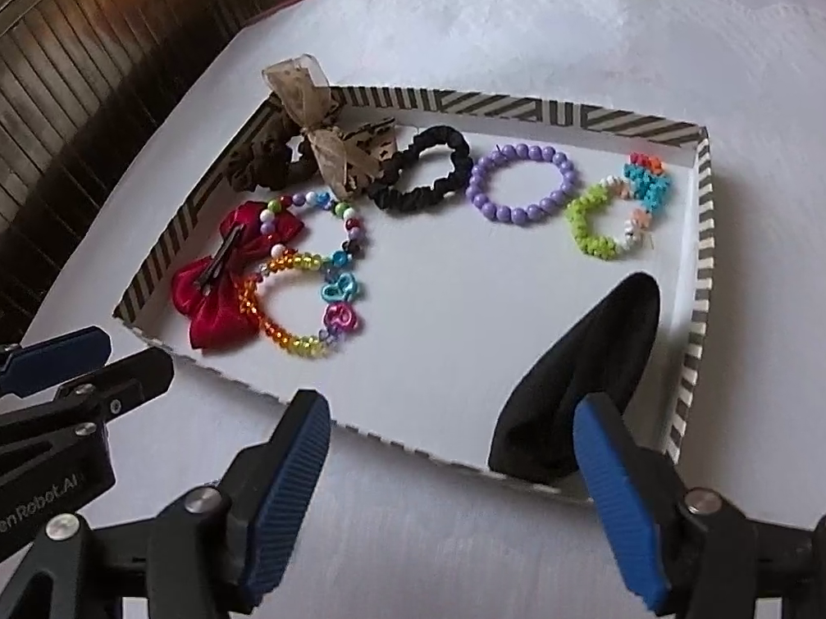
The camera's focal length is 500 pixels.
Tell me how far into the scene the black scrunchie at (385, 194) sits, measured from the camera. (Unit: inches)

12.3 inches.

Need depth of the tray at (463, 301) from the camera. (Unit: inches)

10.9 inches.

What's the minimum gripper opening that fits around the black scrunchie at (385, 194), in inches?

2.9 inches.

